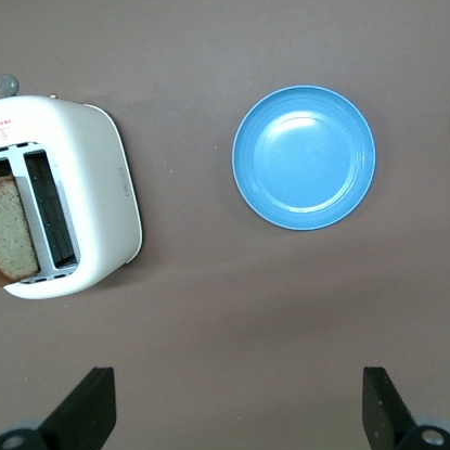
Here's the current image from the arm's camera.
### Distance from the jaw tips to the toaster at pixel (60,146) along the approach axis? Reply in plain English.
The toaster is 11.5 inches ahead.

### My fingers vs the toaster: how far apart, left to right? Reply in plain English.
8.3 inches to the left, more or less.

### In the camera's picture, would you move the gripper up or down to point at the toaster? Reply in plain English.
In the picture, up.

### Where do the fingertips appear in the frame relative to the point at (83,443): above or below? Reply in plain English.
The fingertips appear above the point at (83,443) in the frame.

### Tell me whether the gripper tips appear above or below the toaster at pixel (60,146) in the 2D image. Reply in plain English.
The gripper tips appear below the toaster at pixel (60,146) in the 2D image.

